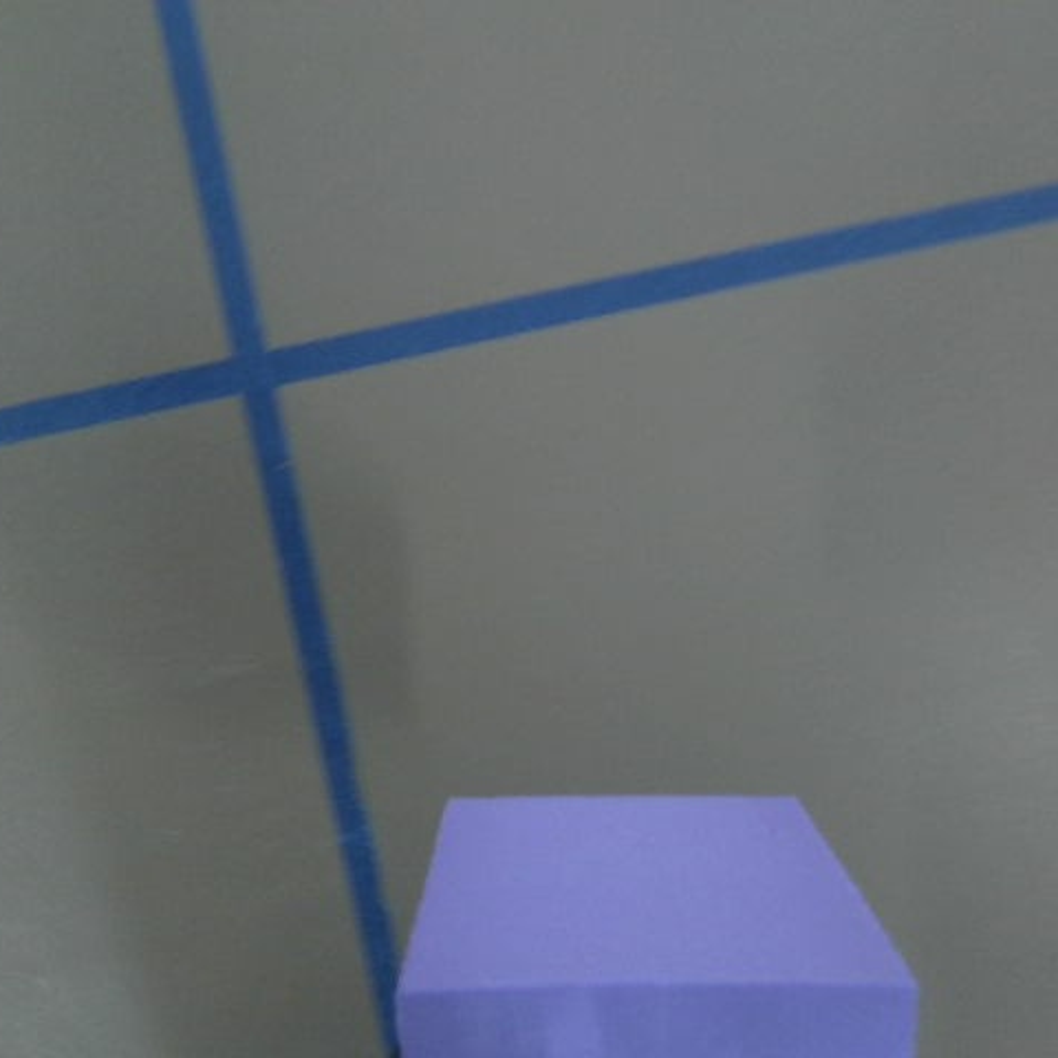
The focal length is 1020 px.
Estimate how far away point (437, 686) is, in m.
0.300
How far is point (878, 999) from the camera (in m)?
0.140
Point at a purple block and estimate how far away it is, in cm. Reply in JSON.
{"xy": [594, 926], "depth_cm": 15.0}
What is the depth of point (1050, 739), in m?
0.307
